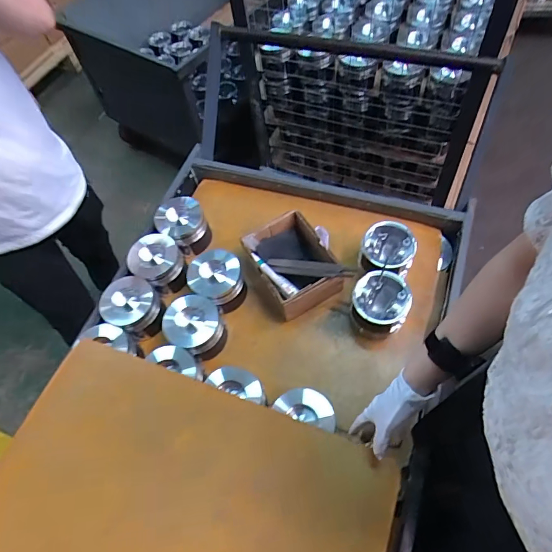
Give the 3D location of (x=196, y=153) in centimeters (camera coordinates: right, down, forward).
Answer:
(-21.6, -33.1, 109.9)

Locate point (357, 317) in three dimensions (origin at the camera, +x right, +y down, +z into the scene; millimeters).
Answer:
(159, 80, 789)

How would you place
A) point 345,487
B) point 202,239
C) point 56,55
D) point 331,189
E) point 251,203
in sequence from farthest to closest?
1. point 56,55
2. point 331,189
3. point 251,203
4. point 202,239
5. point 345,487

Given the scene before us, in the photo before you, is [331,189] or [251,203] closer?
[251,203]

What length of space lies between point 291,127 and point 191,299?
858 mm

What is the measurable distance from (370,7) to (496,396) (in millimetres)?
1187

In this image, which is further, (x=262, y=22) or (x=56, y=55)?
(x=56, y=55)

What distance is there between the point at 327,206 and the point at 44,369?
129.6 centimetres

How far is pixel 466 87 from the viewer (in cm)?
102.5

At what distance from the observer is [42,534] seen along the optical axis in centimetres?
65.2

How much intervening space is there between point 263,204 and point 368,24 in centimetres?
58.7

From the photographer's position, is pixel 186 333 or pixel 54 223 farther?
pixel 54 223

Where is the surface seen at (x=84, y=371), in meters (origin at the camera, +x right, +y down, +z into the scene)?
(-0.364, 0.182, 0.772)

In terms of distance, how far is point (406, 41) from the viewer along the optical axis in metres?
1.115

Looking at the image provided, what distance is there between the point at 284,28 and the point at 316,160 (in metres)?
0.444

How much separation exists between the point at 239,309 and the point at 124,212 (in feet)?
3.785

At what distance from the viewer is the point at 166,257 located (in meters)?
0.953

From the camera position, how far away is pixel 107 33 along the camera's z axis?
1.925 meters

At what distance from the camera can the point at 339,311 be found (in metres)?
0.903

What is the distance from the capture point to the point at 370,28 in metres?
1.135

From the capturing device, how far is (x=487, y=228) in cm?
161.2

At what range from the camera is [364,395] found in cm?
84.1

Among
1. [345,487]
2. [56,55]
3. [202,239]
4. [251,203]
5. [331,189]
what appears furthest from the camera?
[56,55]
